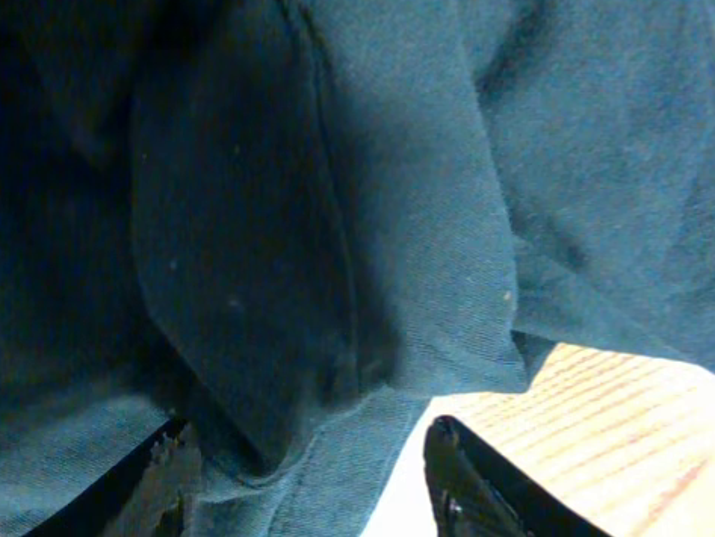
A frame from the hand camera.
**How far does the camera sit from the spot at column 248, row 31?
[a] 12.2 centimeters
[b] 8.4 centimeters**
[b]

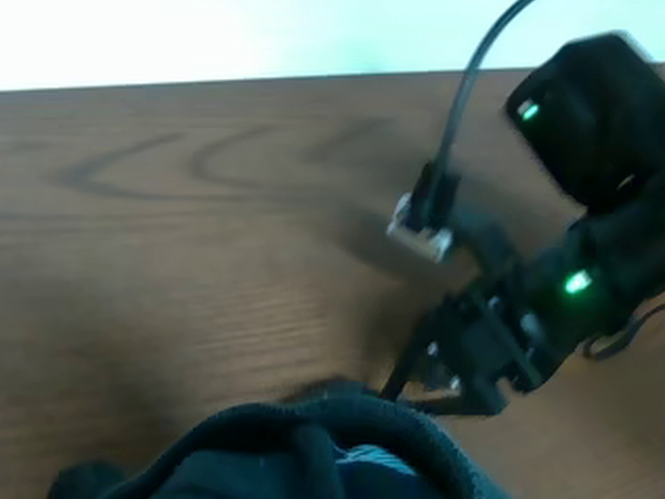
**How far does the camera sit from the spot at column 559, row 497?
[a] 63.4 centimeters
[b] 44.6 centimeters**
[b]

